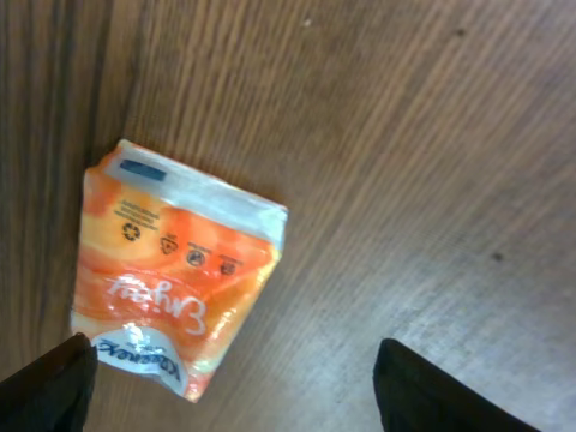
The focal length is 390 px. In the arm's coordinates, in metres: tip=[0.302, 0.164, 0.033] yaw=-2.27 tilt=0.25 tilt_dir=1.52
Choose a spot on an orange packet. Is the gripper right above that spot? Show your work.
Orange packet: pixel (181, 235)
Where the gripper would land: (245, 305)
Gap right in the picture ~ -0.018 m
Gap up in the picture ~ 0.019 m
Picture right, in the arm's axes = (cos(yaw), sin(yaw)) = (cos(-2.27), sin(-2.27)) = (-0.644, -0.765)
Picture up, in the arm's axes = (-sin(yaw), cos(yaw)) = (0.765, -0.644)
Move = gap right * picture right + gap up * picture up = -0.018 * (-0.644, -0.765) + 0.019 * (0.765, -0.644) = (0.026, 0.002) m
New position = tip + move = (0.302, 0.164) + (0.026, 0.002) = (0.328, 0.166) m
Length of the move = sqrt(0.026**2 + 0.002**2) = 0.026 m
Lined up (within 0.02 m)? 0.026 >= 0.02, so no
